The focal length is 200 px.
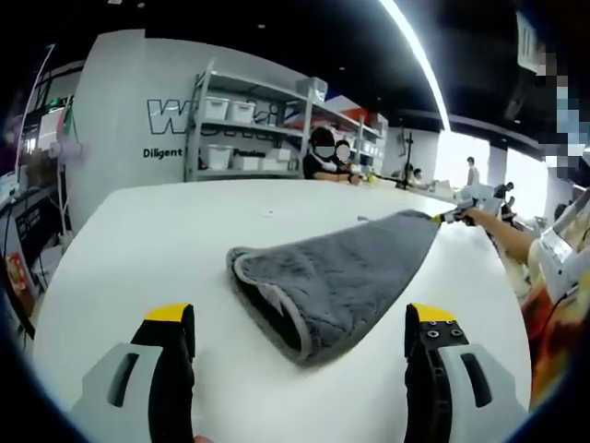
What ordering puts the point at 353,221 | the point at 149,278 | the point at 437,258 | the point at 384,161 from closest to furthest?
the point at 149,278, the point at 437,258, the point at 353,221, the point at 384,161

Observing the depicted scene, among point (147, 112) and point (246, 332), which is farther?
point (147, 112)

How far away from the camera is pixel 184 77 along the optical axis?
169.0cm

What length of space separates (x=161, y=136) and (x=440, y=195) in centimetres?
457.4

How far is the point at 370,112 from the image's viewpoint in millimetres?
4579

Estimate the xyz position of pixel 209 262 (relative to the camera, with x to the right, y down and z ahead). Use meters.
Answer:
(-0.118, 0.055, 0.237)

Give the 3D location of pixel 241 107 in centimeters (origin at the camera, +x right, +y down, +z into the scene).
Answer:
(-63.4, -126.8, 186.4)

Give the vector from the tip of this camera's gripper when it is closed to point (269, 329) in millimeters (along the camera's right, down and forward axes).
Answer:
(-22, 42, 25)

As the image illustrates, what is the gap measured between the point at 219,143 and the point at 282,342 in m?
2.77

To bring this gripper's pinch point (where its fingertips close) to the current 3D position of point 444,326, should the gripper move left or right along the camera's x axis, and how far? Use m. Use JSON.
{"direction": "right", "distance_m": 0.079}

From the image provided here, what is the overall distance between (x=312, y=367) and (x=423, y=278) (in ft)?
0.73

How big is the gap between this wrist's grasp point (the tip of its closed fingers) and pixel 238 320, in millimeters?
71

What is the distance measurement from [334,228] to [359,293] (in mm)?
252

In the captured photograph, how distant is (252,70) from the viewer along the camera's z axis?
2282 mm

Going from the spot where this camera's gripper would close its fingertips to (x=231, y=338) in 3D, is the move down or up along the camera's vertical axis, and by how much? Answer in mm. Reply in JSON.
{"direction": "down", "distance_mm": 45}

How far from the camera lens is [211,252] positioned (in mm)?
263

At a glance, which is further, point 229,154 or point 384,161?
point 384,161

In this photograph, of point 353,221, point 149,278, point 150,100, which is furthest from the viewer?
point 150,100

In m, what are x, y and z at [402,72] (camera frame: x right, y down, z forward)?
(1.868, -2.670, 2.381)

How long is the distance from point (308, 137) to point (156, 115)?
6.949 feet

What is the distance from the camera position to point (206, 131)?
2.20 m

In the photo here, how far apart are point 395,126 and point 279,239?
21.168ft

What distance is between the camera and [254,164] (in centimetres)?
235.5

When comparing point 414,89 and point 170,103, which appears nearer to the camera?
point 170,103

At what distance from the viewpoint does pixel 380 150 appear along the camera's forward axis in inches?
183.30

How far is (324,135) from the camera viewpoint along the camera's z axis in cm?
172.2

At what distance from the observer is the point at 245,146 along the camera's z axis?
8.875 ft
